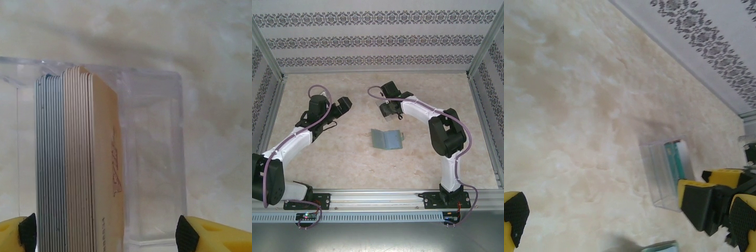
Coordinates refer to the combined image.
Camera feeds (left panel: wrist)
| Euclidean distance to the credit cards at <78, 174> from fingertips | 2.8 cm |
